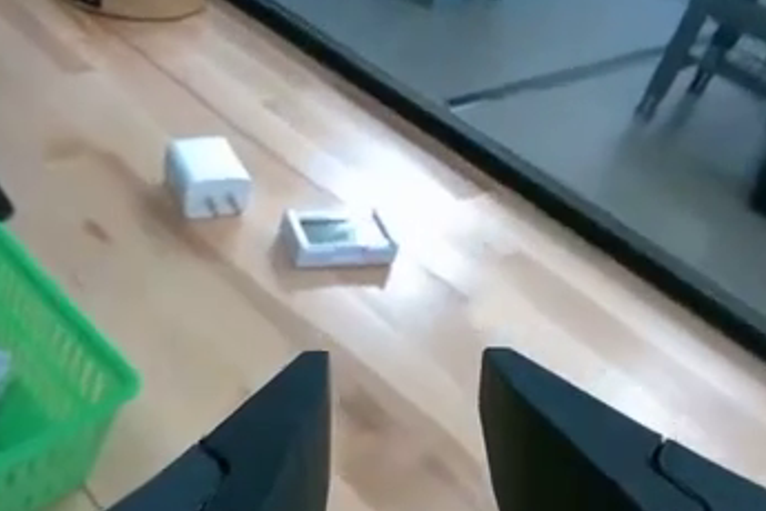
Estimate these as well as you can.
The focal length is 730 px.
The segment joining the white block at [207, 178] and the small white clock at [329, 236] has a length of 0.075 m.
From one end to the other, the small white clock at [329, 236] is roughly 0.063 m.
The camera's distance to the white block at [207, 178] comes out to 0.406 m.
